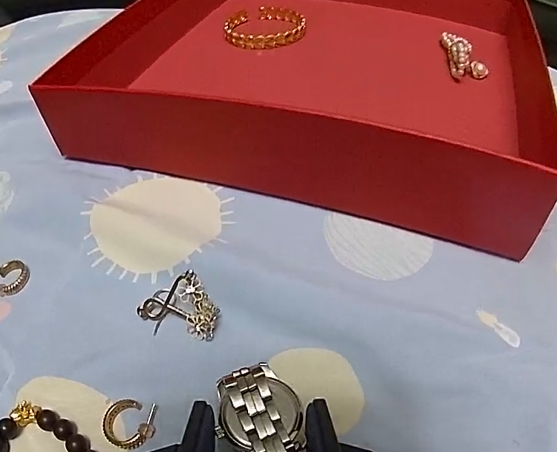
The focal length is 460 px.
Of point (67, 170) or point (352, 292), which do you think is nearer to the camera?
point (352, 292)

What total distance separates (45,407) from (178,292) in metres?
0.067

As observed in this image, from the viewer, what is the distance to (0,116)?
27.2 cm

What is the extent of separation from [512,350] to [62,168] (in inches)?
8.98

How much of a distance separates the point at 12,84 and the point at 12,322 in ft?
0.773

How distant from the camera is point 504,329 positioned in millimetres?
150

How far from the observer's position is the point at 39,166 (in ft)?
0.755

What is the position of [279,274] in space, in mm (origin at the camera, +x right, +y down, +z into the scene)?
(0, 18, 171)

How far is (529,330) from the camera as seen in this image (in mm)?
149

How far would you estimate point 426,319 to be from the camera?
15.6 cm

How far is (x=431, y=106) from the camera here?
0.242 meters

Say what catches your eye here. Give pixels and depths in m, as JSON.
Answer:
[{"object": "silver watch", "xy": [266, 429], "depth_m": 0.115}, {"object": "red tray", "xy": [302, 162], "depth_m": 0.177}]

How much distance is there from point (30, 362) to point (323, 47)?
253mm

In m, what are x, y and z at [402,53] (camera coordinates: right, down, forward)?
(0.082, -0.117, 0.283)

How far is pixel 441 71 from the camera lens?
0.876 feet

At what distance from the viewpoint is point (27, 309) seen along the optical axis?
0.169 meters

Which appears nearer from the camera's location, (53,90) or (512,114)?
(53,90)

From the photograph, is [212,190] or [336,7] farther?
[336,7]
